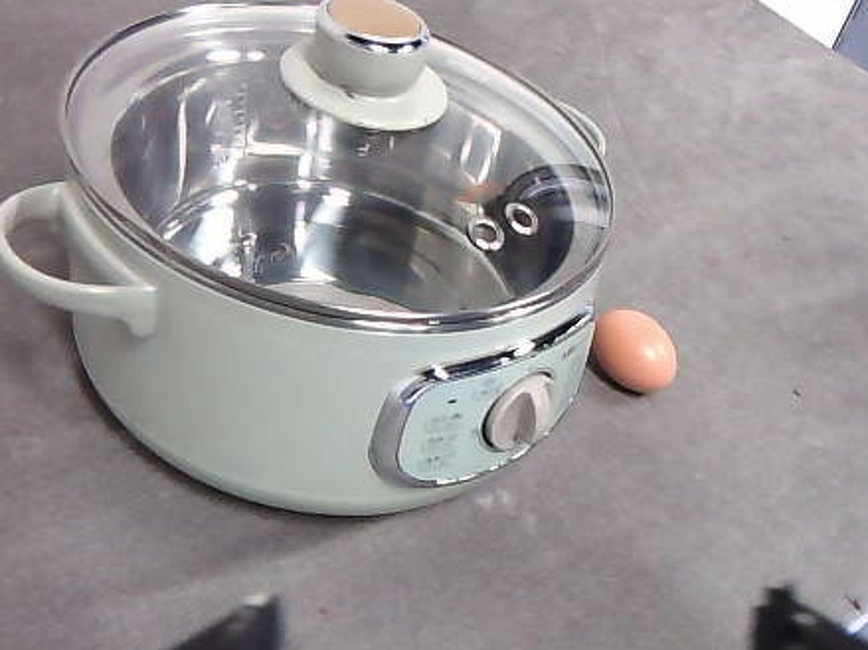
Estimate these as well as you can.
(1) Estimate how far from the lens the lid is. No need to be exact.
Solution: Its depth is about 47cm.
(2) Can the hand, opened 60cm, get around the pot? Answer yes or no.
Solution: yes
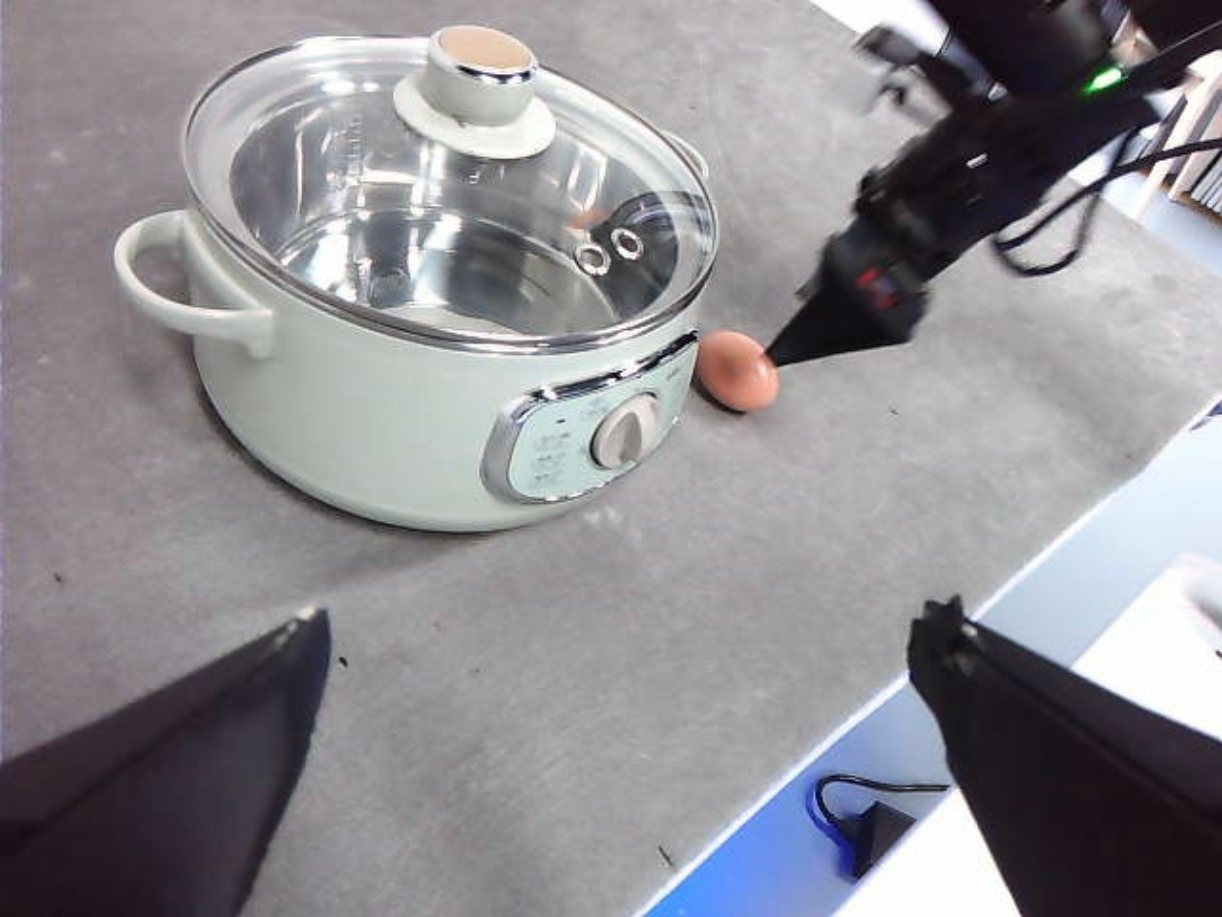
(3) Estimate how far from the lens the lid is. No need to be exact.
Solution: Its depth is about 48cm.
